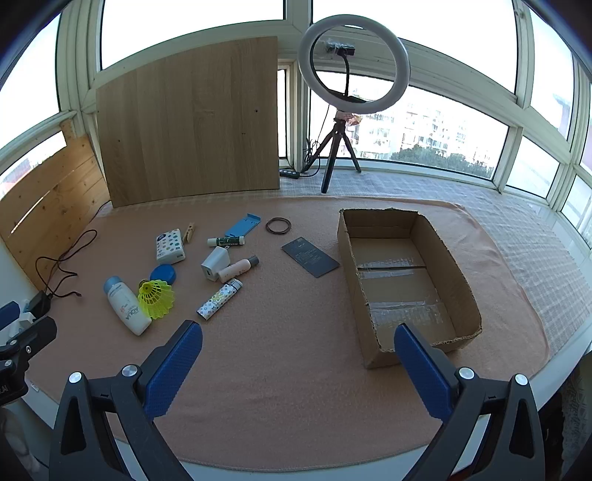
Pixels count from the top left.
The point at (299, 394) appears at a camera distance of 23.9 cm.
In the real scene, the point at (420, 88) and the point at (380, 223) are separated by 53.8 cm, point to point.
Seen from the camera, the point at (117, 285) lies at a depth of 31.3 cm.
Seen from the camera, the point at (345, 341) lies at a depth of 29.0 cm.
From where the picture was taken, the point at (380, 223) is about 41.3 cm away.
